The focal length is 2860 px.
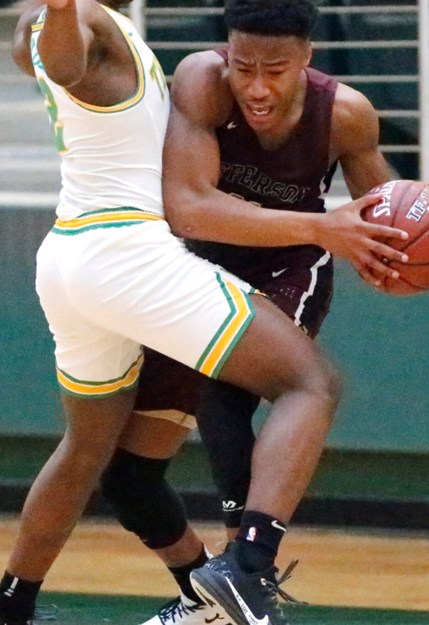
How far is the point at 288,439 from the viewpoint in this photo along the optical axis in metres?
6.38

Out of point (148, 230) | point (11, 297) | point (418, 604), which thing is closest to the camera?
point (148, 230)

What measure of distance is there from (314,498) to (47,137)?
2072mm

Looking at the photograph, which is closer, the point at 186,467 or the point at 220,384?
the point at 220,384

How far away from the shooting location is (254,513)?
6.34m

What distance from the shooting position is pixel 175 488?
444 inches

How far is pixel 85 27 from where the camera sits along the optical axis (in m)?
6.28

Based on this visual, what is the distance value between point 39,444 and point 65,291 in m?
4.89

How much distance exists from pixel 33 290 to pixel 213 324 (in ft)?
15.7

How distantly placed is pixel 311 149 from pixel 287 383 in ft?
2.28

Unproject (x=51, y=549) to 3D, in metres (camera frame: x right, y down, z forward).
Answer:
(-0.40, 0.58, 7.05)

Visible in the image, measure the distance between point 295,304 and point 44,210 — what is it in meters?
4.19

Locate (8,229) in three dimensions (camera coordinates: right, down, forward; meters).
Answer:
(-0.80, -0.32, 11.14)

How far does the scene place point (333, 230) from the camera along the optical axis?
21.0 ft

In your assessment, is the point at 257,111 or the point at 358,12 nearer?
the point at 257,111

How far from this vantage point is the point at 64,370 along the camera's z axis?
6.83 metres

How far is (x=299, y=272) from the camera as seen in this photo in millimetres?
6981

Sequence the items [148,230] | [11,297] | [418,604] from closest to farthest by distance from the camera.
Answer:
[148,230], [418,604], [11,297]

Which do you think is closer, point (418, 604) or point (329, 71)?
point (418, 604)

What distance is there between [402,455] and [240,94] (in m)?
4.50

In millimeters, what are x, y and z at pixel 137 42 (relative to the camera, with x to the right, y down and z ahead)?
(-180, -630, 6663)

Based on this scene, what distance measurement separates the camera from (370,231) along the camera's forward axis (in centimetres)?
635

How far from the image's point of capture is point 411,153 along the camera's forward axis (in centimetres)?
1136
